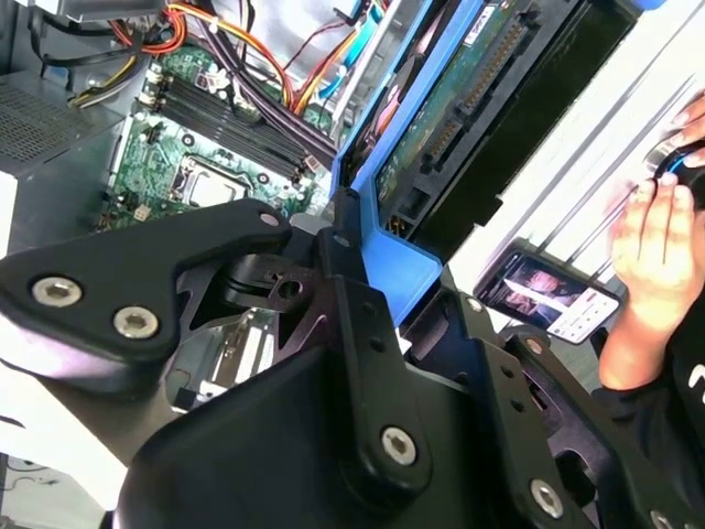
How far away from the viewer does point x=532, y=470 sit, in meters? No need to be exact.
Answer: 0.07 meters
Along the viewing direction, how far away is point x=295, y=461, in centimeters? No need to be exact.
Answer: 6 centimeters
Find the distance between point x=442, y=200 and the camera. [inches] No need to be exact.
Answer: 5 inches
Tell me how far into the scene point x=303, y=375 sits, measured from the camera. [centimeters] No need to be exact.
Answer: 8 centimeters
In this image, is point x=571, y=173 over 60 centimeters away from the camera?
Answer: No
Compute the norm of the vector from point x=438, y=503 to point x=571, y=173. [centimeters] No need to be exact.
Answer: 43 centimeters
